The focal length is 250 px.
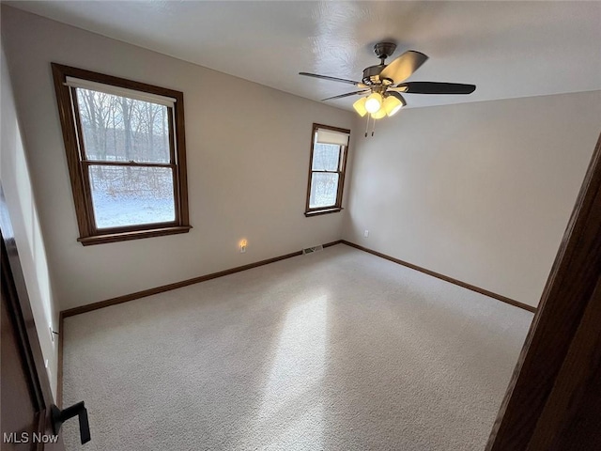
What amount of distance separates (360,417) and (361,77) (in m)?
2.88

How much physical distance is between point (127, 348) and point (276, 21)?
261 cm

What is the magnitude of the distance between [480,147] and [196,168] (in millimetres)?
3384

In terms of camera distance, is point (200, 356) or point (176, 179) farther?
point (176, 179)

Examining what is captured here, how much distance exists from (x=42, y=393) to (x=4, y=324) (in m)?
0.32

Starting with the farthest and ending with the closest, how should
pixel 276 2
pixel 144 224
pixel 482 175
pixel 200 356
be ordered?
pixel 482 175, pixel 144 224, pixel 200 356, pixel 276 2

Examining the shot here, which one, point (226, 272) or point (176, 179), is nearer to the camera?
point (176, 179)

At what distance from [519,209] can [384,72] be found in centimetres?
247

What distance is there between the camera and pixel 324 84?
2777 millimetres

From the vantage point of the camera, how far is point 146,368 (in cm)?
181

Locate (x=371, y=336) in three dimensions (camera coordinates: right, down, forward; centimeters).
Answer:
(65, 102, 230)

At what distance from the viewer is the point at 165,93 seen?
2324 millimetres

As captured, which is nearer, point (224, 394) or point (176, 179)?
point (224, 394)

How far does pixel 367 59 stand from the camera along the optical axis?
2.09m

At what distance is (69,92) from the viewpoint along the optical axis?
1902mm

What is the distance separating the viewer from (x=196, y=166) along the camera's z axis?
106 inches

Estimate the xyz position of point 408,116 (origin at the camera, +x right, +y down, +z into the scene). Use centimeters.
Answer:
(159, -160, 366)

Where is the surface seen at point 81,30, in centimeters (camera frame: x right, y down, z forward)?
(-163, -145, 187)

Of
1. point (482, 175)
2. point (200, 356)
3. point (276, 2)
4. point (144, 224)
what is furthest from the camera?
point (482, 175)

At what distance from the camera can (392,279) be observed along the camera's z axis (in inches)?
137

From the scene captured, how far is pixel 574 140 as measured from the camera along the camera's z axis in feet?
8.29

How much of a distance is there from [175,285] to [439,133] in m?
3.88

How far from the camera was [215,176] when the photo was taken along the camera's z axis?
9.38 ft
